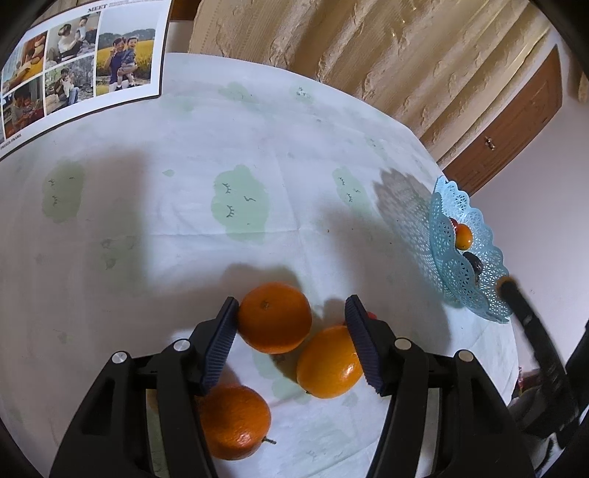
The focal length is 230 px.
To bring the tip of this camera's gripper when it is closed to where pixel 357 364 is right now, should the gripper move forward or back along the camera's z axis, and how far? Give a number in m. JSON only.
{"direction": "back", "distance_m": 0.027}

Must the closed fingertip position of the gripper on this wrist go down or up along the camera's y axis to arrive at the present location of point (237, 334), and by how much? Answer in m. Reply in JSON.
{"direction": "down", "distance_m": 0.018}

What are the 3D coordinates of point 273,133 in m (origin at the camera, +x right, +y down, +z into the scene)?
(-0.020, -0.120, 0.229)

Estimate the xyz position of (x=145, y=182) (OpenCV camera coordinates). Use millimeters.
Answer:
(-109, -45, 140)

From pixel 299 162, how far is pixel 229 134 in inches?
3.03

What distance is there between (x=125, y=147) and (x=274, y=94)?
22.6cm

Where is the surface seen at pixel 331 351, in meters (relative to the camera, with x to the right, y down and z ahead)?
(0.020, 0.056, 0.105)

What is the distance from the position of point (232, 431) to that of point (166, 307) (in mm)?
76

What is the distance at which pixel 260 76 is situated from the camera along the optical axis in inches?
11.08

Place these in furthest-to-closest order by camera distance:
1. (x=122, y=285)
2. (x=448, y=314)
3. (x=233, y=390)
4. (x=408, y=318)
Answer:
(x=448, y=314), (x=408, y=318), (x=122, y=285), (x=233, y=390)

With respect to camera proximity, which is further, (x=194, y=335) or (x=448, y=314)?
(x=448, y=314)

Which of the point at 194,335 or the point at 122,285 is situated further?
the point at 122,285

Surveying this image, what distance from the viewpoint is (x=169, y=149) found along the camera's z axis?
163 millimetres

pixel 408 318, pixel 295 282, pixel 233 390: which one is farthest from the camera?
pixel 408 318

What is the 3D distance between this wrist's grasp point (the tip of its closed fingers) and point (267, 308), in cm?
2.9

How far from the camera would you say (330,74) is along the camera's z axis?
0.554 m

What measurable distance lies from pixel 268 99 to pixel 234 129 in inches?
4.15

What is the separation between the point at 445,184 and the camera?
26.8 cm

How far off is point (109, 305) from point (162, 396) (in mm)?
80

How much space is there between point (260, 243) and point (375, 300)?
102mm

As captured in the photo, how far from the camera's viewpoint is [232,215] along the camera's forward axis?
15.8 cm

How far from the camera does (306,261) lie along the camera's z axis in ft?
0.539

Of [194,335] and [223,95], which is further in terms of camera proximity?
[223,95]

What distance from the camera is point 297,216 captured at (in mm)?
182

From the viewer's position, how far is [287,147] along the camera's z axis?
224mm

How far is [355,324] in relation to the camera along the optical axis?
101 mm

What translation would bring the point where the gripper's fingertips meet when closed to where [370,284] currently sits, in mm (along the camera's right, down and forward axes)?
(66, 0, 48)
